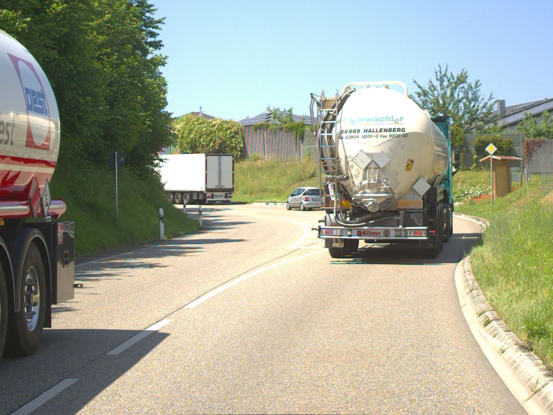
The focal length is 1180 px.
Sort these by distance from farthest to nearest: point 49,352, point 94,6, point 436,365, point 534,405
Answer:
point 94,6
point 49,352
point 436,365
point 534,405

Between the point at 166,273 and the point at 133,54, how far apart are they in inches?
1140

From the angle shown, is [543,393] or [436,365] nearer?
[543,393]

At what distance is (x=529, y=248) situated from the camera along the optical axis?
913 inches

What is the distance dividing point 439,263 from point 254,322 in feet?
41.2

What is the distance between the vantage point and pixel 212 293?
1781 centimetres

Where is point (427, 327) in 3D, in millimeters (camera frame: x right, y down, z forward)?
(1688, 1334, 13261)

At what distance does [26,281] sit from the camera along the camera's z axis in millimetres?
10378

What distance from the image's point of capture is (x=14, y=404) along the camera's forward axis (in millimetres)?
8338

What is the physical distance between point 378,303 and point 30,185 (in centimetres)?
641

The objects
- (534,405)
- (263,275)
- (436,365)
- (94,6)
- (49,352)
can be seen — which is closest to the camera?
(534,405)

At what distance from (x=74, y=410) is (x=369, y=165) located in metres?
16.8

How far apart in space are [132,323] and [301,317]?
6.74 ft

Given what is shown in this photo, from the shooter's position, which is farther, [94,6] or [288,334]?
[94,6]

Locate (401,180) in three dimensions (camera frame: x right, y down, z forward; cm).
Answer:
(258, -55, 2456)

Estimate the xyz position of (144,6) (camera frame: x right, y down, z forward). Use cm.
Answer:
(-622, -943, 5601)

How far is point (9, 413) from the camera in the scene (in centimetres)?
805

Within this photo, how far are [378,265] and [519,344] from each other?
1450 centimetres

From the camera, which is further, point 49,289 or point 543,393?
point 49,289

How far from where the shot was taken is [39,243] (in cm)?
1094

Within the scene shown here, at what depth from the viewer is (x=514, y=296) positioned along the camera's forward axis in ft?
45.6

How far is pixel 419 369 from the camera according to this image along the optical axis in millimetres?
10087

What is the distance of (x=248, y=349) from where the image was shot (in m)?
11.3
